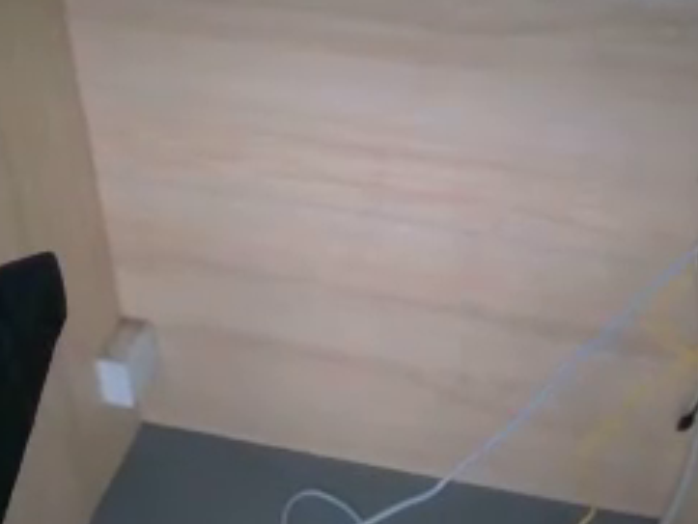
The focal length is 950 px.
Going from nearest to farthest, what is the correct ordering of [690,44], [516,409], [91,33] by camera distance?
[690,44] < [91,33] < [516,409]

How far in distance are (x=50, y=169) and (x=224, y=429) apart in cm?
48.3

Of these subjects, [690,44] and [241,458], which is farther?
[241,458]

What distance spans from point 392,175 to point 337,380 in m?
0.322

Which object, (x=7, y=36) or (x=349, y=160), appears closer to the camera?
(x=7, y=36)

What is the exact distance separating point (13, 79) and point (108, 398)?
455 millimetres

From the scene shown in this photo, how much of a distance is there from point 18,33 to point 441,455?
2.346 feet

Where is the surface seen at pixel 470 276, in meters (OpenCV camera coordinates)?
(0.131, 0.016, 1.025)

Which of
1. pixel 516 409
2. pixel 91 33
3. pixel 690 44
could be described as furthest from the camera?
pixel 516 409

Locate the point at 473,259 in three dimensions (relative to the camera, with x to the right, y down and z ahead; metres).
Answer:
(0.132, -0.002, 1.010)

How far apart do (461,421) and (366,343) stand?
16.6cm

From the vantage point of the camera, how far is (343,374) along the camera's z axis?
1168 millimetres

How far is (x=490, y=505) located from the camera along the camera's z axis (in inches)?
47.43

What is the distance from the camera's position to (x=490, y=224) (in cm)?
97.4

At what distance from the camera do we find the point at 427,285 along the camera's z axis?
104.5cm

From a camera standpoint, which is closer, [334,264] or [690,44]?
[690,44]

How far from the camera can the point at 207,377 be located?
1.230m

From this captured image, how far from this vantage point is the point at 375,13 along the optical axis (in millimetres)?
858

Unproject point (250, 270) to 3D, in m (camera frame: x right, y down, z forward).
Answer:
(-0.111, 0.011, 1.091)

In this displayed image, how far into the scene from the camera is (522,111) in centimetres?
88.7

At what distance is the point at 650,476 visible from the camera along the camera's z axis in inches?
45.75

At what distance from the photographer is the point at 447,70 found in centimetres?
87.9

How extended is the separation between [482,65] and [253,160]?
26.0 cm
